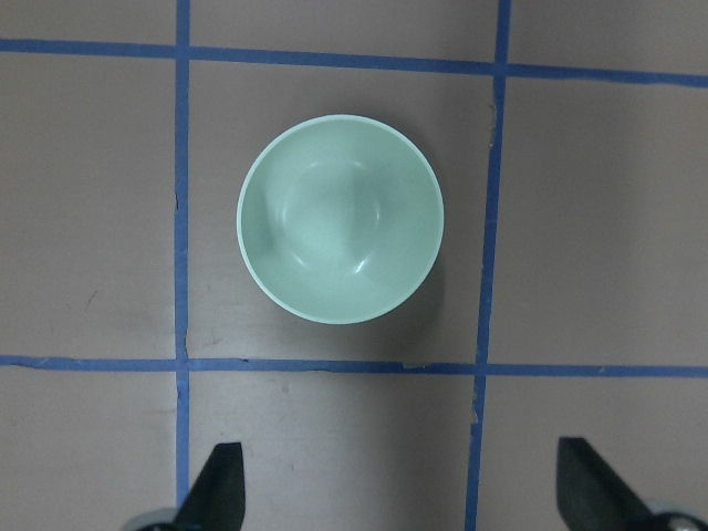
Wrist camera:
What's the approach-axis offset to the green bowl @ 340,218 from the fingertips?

Close to 24 cm.

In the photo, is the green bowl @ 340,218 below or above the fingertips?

In the photo, the green bowl @ 340,218 is above the fingertips.

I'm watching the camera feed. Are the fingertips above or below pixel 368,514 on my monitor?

The fingertips appear above pixel 368,514 in the 2D image.

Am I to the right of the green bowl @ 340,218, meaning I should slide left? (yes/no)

yes

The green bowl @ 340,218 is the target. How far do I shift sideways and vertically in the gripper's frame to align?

You'd move 3 cm left and 7 cm up.

